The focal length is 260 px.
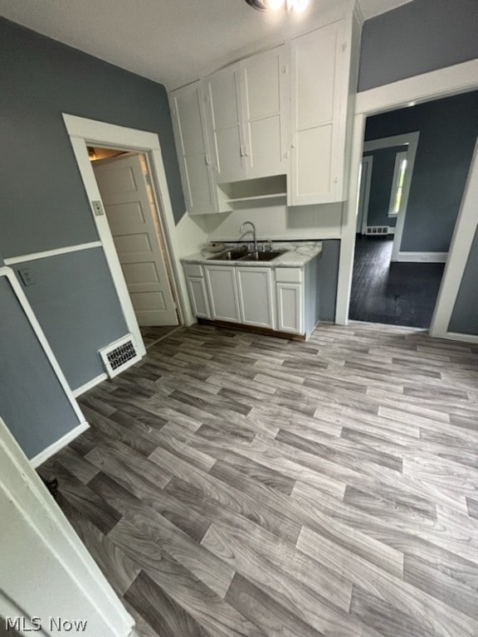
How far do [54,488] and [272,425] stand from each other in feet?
4.48

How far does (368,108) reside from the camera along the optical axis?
85.0 inches

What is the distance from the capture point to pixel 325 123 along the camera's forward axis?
2090 millimetres

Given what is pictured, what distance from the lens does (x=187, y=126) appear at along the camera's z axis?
8.91ft

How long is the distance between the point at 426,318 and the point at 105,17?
3801 millimetres

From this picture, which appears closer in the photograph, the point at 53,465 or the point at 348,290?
the point at 53,465

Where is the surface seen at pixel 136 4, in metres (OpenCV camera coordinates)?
(-0.65, -1.99, 1.63)

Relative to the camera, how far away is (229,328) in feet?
10.5

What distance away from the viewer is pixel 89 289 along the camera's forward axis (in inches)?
89.8

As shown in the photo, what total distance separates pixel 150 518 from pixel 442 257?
5.72 metres

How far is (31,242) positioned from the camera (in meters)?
1.88

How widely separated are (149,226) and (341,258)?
2179 mm

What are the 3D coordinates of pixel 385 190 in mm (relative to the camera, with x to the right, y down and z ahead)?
(3883, -3399, 6832)

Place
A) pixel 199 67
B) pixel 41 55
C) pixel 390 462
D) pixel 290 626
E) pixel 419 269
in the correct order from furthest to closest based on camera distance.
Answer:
pixel 419 269
pixel 199 67
pixel 41 55
pixel 390 462
pixel 290 626

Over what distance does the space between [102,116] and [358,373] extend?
309 centimetres

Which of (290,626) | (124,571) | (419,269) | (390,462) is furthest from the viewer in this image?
(419,269)

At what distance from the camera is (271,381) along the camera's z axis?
2.19m

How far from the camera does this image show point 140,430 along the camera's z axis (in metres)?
1.86

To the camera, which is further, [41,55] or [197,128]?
[197,128]

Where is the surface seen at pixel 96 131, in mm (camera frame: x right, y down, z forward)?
(-1190, -1565, 2154)

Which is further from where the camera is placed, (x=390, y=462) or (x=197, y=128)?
(x=197, y=128)

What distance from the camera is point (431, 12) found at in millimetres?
1807

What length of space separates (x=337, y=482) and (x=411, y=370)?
126 centimetres
